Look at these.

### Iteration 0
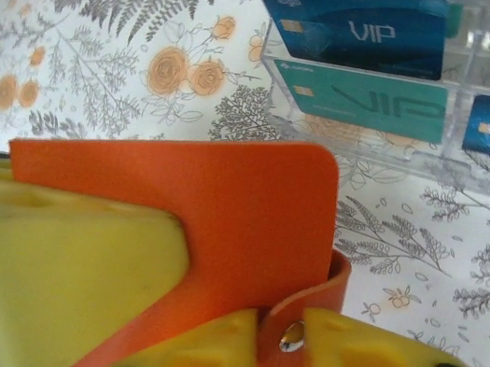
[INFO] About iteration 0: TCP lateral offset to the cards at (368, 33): 1.6 inches right

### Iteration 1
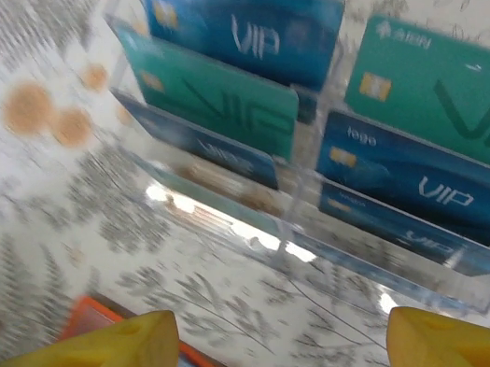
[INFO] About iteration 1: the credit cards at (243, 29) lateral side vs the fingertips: Left
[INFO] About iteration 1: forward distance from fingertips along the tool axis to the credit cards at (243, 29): 3.5 inches
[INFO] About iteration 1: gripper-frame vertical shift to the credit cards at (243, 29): 2.7 inches up
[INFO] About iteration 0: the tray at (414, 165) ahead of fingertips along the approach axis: 4.6 inches
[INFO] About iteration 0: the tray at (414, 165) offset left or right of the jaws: 3.0 inches right
